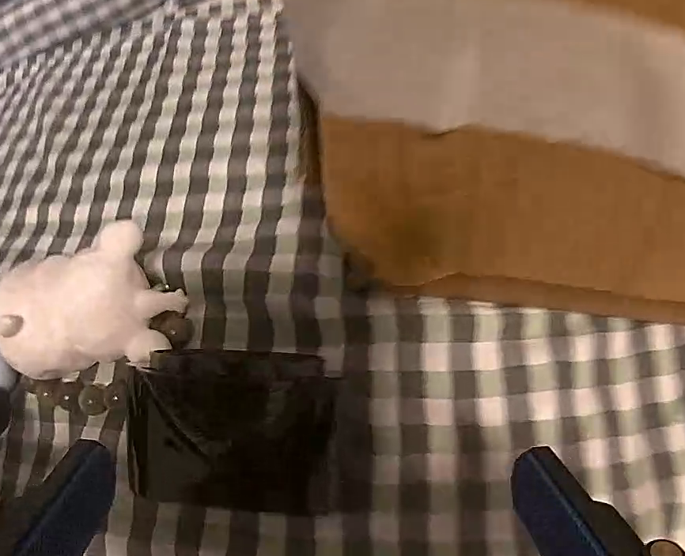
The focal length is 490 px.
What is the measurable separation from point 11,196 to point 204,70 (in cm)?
14.2

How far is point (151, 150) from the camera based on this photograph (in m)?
0.24

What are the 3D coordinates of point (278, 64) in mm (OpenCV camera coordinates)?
(-37, -128, 271)

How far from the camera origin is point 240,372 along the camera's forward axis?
0.13 m

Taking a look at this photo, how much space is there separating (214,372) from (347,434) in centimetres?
5.4

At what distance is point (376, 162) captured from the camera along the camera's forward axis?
10.2cm

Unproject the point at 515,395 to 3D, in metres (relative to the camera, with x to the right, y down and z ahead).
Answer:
(0.061, 0.041, 0.161)

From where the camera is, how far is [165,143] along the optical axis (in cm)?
24.4

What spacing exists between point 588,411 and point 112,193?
239mm

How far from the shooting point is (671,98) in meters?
0.07

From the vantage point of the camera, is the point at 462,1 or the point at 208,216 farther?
the point at 208,216

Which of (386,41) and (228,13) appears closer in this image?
(386,41)

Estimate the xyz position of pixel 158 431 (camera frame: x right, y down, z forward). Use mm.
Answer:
(-53, 44, 129)

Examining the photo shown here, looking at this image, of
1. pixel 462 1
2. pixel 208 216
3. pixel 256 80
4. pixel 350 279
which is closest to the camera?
pixel 462 1

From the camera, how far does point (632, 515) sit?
13.3cm

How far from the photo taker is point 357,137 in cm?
9.7

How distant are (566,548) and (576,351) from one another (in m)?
0.10

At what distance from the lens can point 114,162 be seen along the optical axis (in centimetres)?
24.8

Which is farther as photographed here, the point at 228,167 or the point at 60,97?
the point at 60,97

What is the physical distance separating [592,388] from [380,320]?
8.4cm

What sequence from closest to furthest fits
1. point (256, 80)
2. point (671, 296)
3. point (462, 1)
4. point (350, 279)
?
point (462, 1) < point (671, 296) < point (350, 279) < point (256, 80)

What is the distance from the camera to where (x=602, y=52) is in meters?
0.07

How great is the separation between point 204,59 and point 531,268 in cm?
25.1
